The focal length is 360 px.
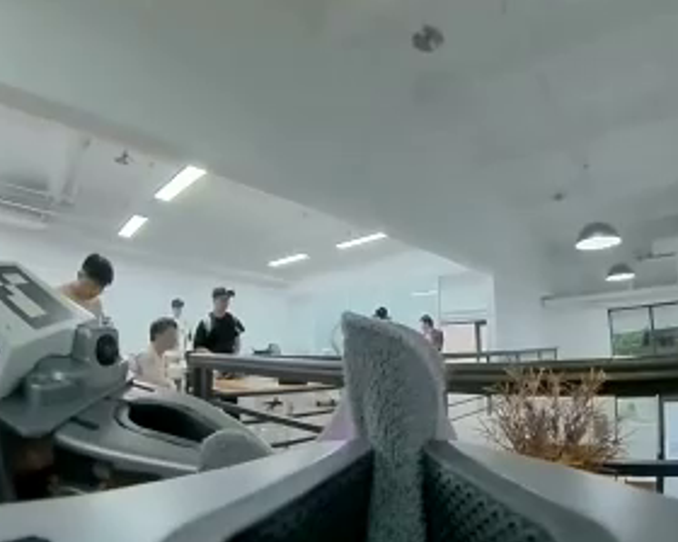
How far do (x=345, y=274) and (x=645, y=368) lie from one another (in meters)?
6.806

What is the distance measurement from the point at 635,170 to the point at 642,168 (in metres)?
0.108

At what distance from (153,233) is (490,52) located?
21.173ft

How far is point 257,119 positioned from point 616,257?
20.526ft

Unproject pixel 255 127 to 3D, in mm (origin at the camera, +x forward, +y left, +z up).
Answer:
(2486, 600, 999)

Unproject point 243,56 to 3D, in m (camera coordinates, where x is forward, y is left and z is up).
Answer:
(2.354, 0.700, 1.476)

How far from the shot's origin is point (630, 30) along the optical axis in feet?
7.269

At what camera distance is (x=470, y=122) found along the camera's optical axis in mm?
3728

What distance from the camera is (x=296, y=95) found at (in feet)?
8.853

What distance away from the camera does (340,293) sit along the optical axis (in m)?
7.305

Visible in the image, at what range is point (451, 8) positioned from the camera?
245.2 cm

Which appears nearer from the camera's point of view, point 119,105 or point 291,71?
point 119,105

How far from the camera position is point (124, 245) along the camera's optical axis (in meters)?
6.491

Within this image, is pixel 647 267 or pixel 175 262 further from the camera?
pixel 175 262

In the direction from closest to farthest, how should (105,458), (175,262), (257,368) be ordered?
(105,458) → (257,368) → (175,262)

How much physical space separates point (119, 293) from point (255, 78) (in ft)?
17.936

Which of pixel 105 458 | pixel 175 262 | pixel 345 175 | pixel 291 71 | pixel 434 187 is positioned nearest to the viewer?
pixel 105 458

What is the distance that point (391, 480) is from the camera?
98 mm

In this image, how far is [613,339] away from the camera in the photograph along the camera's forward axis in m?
5.606

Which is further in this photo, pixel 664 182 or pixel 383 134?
pixel 664 182

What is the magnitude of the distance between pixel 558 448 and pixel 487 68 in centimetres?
354.7

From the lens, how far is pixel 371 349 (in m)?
0.110

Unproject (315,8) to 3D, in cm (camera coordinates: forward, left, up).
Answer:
(255.6, 24.1, 206.2)
